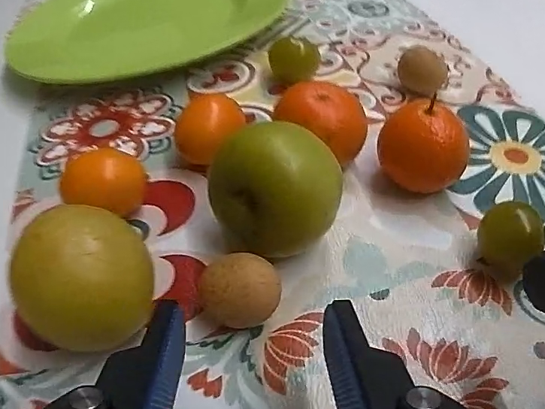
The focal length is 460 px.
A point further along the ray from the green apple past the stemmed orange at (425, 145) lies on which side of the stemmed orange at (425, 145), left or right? right
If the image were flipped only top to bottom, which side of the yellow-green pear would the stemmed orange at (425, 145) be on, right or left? right
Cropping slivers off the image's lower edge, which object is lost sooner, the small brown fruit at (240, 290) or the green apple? the small brown fruit
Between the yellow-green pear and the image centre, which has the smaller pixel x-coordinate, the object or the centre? the object
